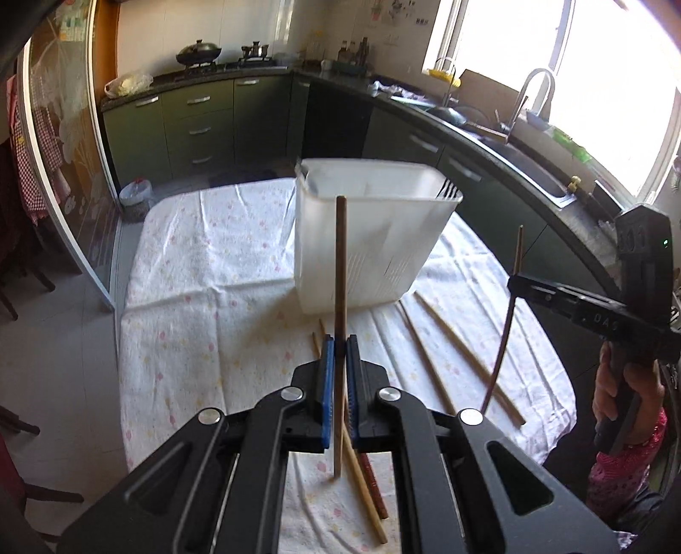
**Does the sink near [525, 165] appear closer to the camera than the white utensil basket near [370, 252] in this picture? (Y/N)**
N.

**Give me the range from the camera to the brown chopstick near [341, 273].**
4.6 in.

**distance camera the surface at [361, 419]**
2.8 in.

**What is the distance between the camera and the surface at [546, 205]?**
19.3 in.

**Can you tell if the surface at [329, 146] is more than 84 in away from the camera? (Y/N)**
N.

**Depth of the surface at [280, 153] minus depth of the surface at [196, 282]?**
59.8 in.

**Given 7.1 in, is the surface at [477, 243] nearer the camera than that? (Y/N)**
N.

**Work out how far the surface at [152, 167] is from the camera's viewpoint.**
51.3 in.

